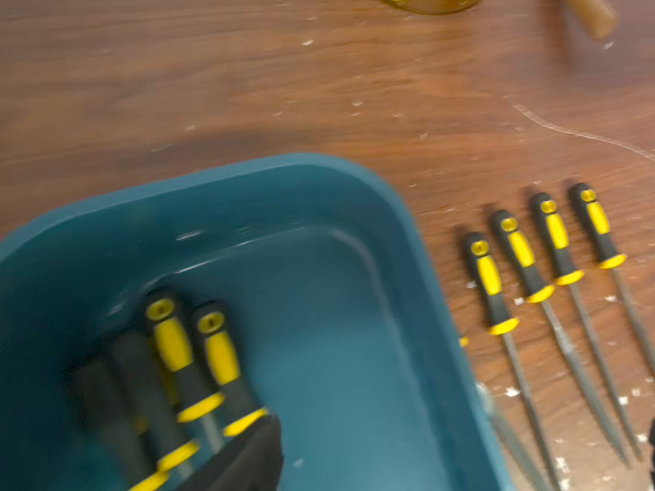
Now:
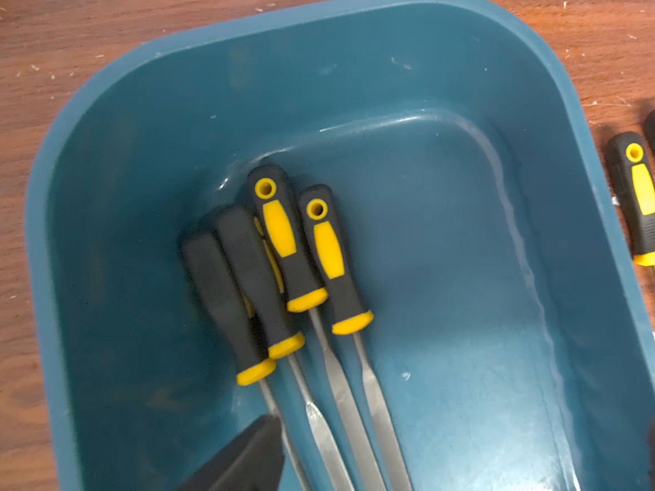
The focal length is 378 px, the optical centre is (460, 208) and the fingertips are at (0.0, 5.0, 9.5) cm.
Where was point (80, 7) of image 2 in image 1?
out of view
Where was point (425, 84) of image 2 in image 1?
[307, 210]
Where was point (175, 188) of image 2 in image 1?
[67, 321]
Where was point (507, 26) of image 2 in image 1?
[365, 180]
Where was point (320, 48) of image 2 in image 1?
[210, 198]
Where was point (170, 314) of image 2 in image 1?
[55, 443]
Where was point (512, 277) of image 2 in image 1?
[390, 360]
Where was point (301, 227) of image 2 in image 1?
[194, 340]
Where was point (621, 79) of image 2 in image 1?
[469, 190]
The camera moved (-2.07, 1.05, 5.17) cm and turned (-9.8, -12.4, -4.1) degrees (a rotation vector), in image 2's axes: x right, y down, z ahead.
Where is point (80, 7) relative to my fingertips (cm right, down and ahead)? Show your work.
In image 1: out of view, so can't triangulate
Depth by eye ≈ 17.9 cm
Right of the camera ≈ -18.0 cm
Down from the camera ≈ -9.0 cm
From the fingertips = (right, down, depth) - fingertips = (-18.0, -9.0, 17.9) - (0.0, 5.0, 9.5) = (-18.0, -14.0, 8.4) cm
Between the fingers? no
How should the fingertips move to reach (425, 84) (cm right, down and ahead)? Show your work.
In image 1: (307, 210)
Lens distortion: small, but non-square pixels can throw off triangulation
Depth by eye ≈ 17.4 cm
Right of the camera ≈ -1.6 cm
Down from the camera ≈ -5.4 cm
From the fingertips = (right, down, depth) - fingertips = (-1.6, -5.4, 17.4) - (0.0, 5.0, 9.5) = (-1.6, -10.4, 7.9) cm
Between the fingers? no
